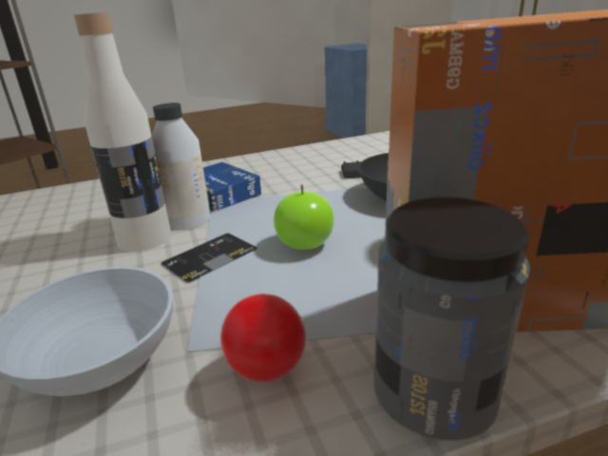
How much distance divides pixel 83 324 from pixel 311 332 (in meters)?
0.183

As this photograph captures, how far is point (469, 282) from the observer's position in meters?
0.205

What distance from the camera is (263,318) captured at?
268 millimetres

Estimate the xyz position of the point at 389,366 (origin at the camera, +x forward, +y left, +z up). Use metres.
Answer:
(0.247, -0.047, -0.077)

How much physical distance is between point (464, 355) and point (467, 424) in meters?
0.050

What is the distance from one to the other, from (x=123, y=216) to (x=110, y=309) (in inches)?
4.89

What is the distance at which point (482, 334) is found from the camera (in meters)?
0.214

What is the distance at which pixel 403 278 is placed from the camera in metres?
0.216

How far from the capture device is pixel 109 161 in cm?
41.7

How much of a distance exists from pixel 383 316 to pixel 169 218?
332mm

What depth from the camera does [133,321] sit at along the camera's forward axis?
1.132 feet

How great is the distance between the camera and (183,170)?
1.554ft

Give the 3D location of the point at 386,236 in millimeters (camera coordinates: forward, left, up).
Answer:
(229, -42, -4)

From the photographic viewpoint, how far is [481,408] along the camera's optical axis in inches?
9.39

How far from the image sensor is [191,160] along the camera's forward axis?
1.561 feet

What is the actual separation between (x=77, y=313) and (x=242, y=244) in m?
0.176

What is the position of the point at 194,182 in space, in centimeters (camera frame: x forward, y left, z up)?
(48.7, 12.4, 5.1)

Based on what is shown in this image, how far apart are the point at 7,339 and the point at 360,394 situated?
246 mm
